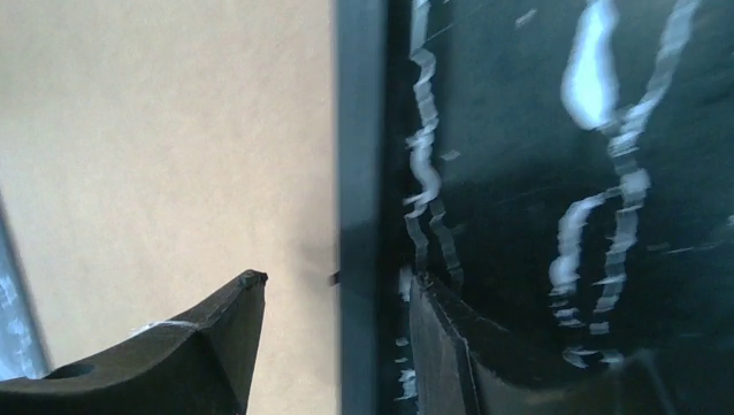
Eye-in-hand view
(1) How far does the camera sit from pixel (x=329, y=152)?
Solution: The depth is 150 mm.
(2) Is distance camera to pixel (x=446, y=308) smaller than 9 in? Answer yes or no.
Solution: Yes.
